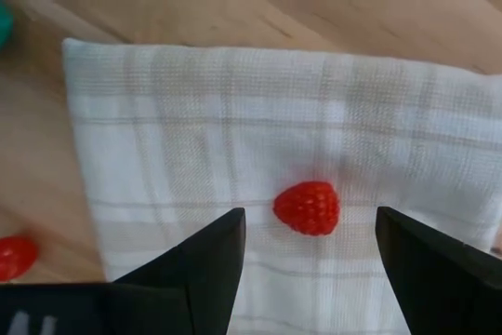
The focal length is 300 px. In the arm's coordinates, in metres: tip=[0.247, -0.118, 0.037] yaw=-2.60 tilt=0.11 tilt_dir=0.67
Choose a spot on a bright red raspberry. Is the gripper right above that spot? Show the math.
Bright red raspberry: at (307, 208)
Where the gripper would land: (316, 200)
Error right in the image ≈ -0.003 m
Error up in the image ≈ -0.004 m
Image right, in the arm's axes = (cos(yaw), sin(yaw)) = (cos(-2.60), sin(-2.60)) = (-0.857, -0.516)
Image up, in the arm's axes = (-sin(yaw), cos(yaw)) = (0.516, -0.857)
Move = error right × image right + error up × image up = -0.003 × (-0.857, -0.516) + (-0.004) × (0.516, -0.857) = (0.001, 0.005) m
Goal = tip + move = (0.247, -0.118) + (0.001, 0.005) = (0.248, -0.113) m
Length of the move = √(0.001² + 0.005²) = 0.005 m
Lined up (within 0.02 m)? 0.005 < 0.02, so yes
